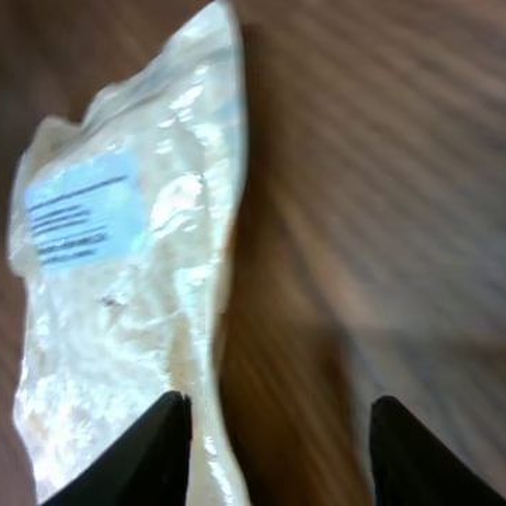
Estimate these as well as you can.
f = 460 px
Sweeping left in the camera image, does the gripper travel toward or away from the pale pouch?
toward
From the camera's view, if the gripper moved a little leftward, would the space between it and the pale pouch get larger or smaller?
smaller
